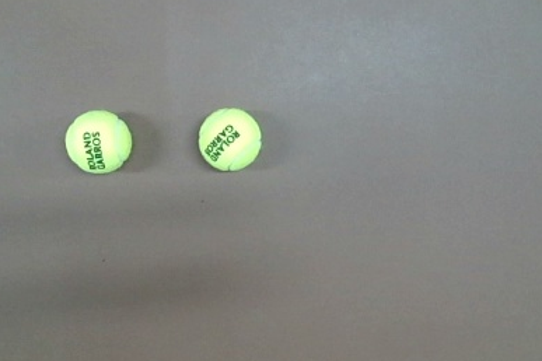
Looking at the tennis ball at pixel [228, 133], how wide is it?
A: 25 millimeters
B: 40 millimeters
C: 65 millimeters
C
Please tell me the depth of the tennis ball at pixel [228, 133] as seen from the camera.
A: 1080 millimeters
B: 295 millimeters
C: 565 millimeters
D: 2066 millimeters
C
